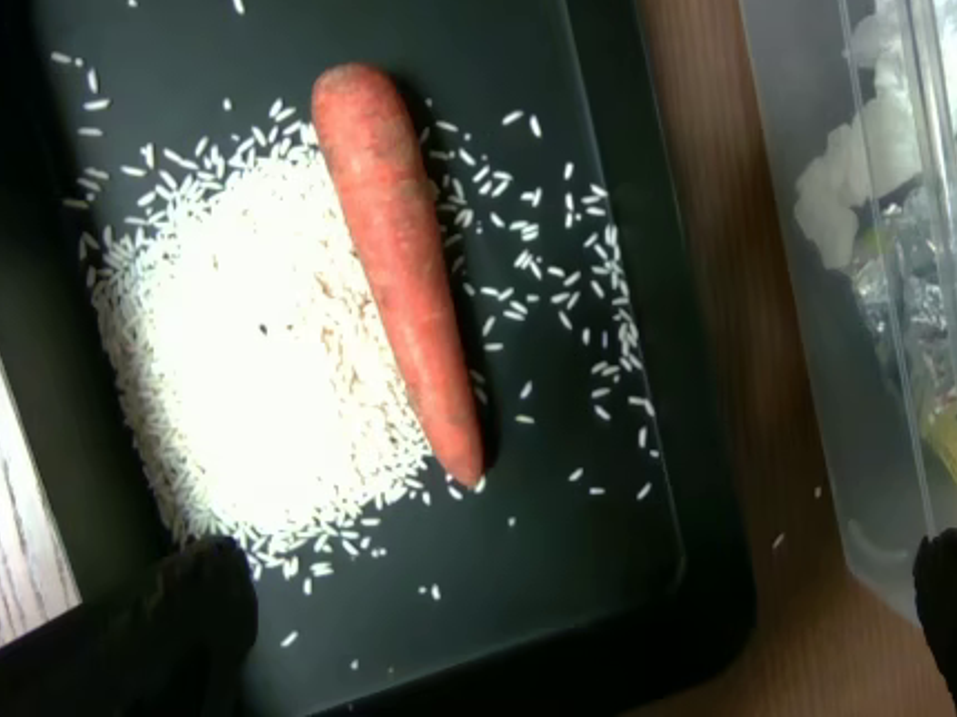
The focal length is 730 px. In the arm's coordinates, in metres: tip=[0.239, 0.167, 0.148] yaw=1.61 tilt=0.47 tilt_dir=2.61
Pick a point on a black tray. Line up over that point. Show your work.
Black tray: at (590, 615)
Where the gripper would land: (461, 394)
Gap right in the image ≈ 0.049 m
Gap up in the image ≈ -0.088 m
Image right, in the arm's axes = (cos(yaw), sin(yaw)) = (cos(1.61), sin(1.61)) = (-0.039, 0.999)
Image up, in the arm's axes = (-sin(yaw), cos(yaw)) = (-0.999, -0.039)
Move = gap right × image right + gap up × image up = 0.049 × (-0.039, 0.999) + (-0.088) × (-0.999, -0.039) = (0.086, 0.052) m
Goal = tip + move = (0.239, 0.167) + (0.086, 0.052) = (0.325, 0.219) m
Distance to move = √(0.086² + 0.052²) = 0.100 m
Lined up before the move (within 0.02 m)? 0.100 ≥ 0.02, so no
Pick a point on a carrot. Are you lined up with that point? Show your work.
Carrot: at (359, 112)
Where the gripper would land: (461, 394)
Gap right in the image ≈ -0.030 m
Gap up in the image ≈ 0.086 m
Image right, in the arm's axes = (cos(yaw), sin(yaw)) = (cos(1.61), sin(1.61)) = (-0.039, 0.999)
Image up, in the arm's axes = (-sin(yaw), cos(yaw)) = (-0.999, -0.039)
Move = gap right × image right + gap up × image up = -0.030 × (-0.039, 0.999) + 0.086 × (-0.999, -0.039) = (-0.085, -0.033) m
Goal = tip + move = (0.239, 0.167) + (-0.085, -0.033) = (0.154, 0.134) m
Distance to move = √((-0.085)² + (-0.033)²) = 0.091 m
Lined up (within 0.02 m)? 0.091 ≥ 0.02, so no
